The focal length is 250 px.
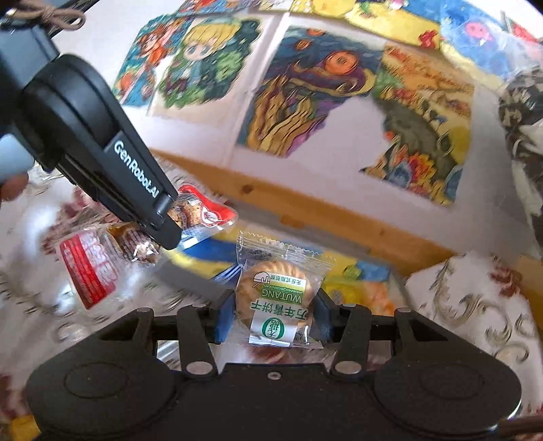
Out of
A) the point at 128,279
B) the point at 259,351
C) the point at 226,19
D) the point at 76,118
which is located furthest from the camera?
the point at 226,19

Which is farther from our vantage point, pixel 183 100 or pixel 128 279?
pixel 183 100

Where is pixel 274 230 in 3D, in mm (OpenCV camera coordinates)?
(-1, -6, 496)

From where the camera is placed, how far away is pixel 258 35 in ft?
1.706

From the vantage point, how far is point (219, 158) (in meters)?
0.578

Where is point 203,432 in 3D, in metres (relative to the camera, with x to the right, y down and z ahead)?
(-0.013, 0.036, 0.034)

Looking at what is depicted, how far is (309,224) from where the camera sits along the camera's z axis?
0.487 metres

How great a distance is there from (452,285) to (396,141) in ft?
1.091

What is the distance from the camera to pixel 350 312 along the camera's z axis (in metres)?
0.096

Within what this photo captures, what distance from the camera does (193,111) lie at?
0.579 meters

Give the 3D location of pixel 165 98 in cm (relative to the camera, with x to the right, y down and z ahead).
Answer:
(-30.6, -37.9, 59.4)

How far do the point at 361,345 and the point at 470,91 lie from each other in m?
0.705

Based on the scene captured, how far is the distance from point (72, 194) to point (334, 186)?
496mm

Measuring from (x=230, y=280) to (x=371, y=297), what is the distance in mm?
185

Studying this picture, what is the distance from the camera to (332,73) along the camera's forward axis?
0.498 m

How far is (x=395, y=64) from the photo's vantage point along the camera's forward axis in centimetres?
45.9

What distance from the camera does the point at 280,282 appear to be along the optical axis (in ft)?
0.448

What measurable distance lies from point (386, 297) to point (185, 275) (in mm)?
260

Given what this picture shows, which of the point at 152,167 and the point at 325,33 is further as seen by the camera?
the point at 325,33

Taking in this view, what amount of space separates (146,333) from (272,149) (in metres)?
0.531

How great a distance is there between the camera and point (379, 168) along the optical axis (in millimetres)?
505

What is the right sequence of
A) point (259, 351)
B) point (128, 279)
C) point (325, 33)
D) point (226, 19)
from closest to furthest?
point (259, 351) → point (128, 279) → point (325, 33) → point (226, 19)

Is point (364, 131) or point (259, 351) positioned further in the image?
point (364, 131)
